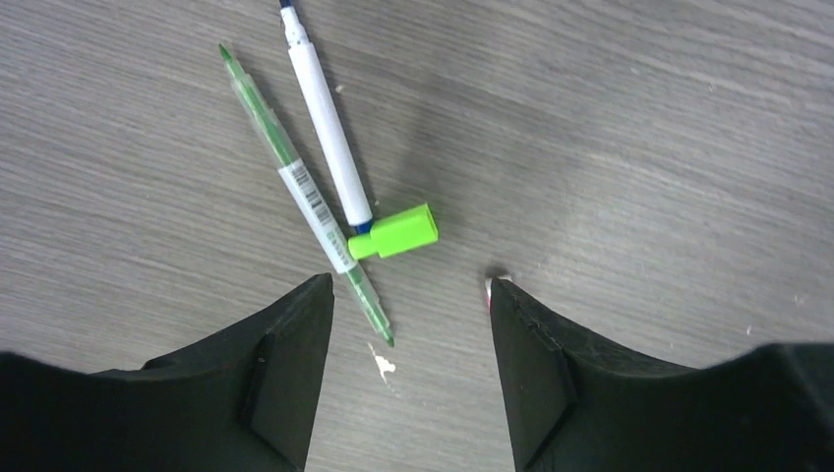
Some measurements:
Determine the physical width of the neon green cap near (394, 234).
Edge to edge, the neon green cap near (394, 234) spans 0.015 m.

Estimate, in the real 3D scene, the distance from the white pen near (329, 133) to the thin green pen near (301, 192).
distance from the white pen near (329, 133) to the thin green pen near (301, 192) is roughly 0.025 m

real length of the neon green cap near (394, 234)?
The maximum extent of the neon green cap near (394, 234) is roughly 0.036 m.

